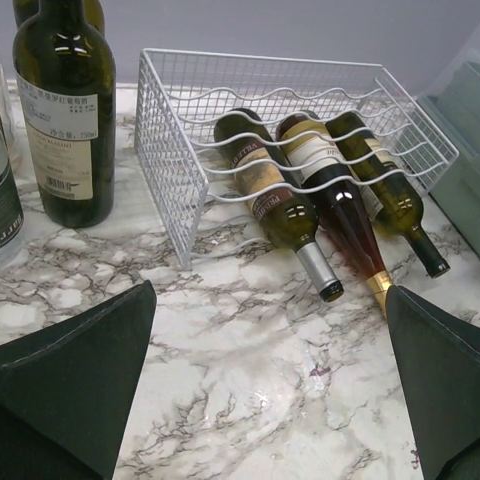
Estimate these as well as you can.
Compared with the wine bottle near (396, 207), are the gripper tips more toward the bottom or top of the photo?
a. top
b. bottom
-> b.
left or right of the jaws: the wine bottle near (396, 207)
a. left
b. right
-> b.
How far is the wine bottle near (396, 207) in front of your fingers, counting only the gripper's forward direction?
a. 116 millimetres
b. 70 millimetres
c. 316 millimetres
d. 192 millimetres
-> c.
